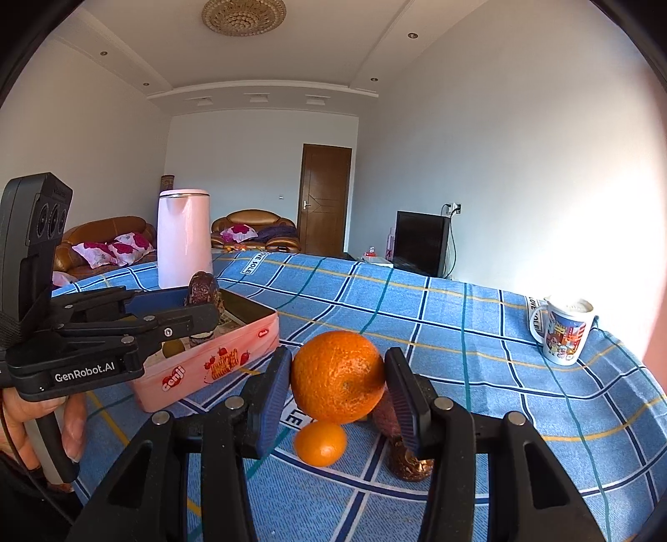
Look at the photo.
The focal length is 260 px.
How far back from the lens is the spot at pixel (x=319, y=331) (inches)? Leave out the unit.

14.7

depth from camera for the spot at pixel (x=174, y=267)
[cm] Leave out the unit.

46.7

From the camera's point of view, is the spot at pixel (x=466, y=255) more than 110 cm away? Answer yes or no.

Yes.

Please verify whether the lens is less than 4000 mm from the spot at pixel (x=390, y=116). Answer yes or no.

Yes.

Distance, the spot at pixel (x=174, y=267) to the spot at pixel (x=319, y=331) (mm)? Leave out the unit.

349

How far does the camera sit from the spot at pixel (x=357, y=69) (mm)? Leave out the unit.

2419

